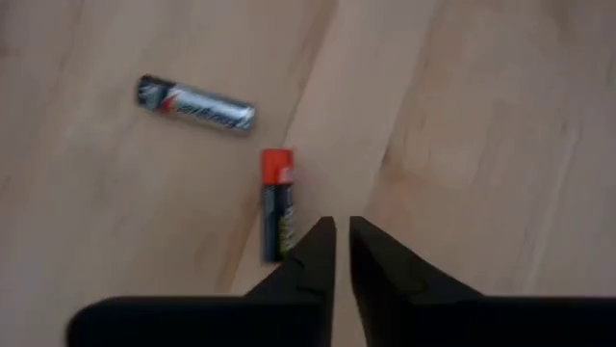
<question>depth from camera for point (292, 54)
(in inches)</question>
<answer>5.8</answer>
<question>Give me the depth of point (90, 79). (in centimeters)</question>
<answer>13.7</answer>
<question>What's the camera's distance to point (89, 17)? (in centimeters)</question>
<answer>13.8</answer>
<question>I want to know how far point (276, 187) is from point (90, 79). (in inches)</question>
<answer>3.8</answer>
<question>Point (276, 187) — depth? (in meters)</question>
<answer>0.131</answer>
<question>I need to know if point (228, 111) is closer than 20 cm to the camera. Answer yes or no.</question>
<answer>Yes.</answer>
